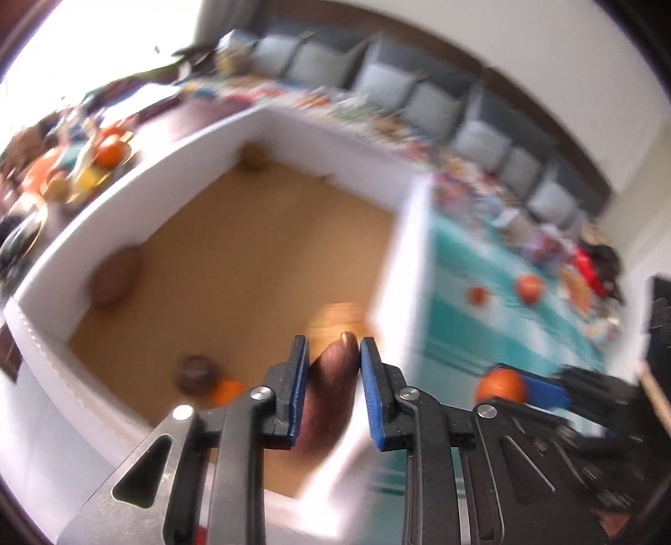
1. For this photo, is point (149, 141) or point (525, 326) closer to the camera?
It looks like point (525, 326) is nearer.
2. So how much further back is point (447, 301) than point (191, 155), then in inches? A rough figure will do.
About 4 inches further away.
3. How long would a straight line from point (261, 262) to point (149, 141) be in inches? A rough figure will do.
The distance is about 22 inches.
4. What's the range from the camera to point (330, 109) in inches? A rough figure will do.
Close to 35 inches.
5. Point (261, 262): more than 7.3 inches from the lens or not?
Yes
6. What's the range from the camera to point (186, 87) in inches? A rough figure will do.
Close to 30 inches.
